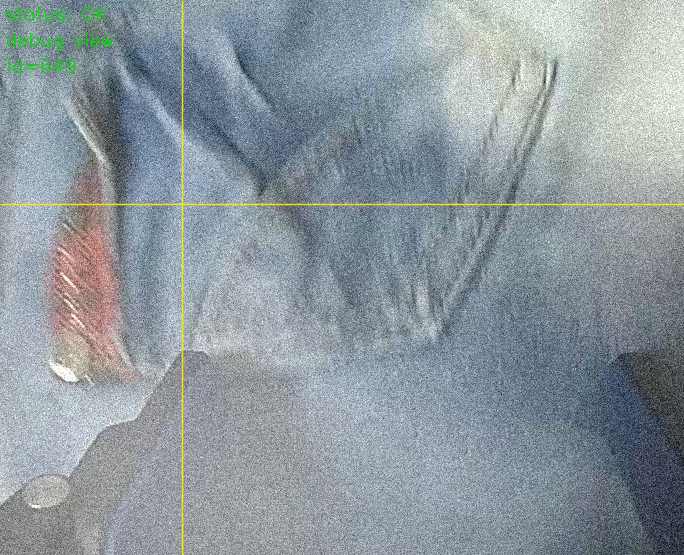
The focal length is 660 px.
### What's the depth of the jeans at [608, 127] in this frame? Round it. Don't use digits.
thirteen centimetres

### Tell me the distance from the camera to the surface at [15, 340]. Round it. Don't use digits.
sixteen centimetres

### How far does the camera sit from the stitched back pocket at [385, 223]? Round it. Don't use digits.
fourteen centimetres

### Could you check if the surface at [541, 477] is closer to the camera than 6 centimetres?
no

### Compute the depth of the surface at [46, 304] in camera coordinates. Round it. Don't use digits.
fifteen centimetres

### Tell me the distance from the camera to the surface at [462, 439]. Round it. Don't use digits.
twelve centimetres

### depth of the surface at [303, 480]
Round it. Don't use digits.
thirteen centimetres

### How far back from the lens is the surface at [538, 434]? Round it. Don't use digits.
twelve centimetres

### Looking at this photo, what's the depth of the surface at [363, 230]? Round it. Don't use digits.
fourteen centimetres

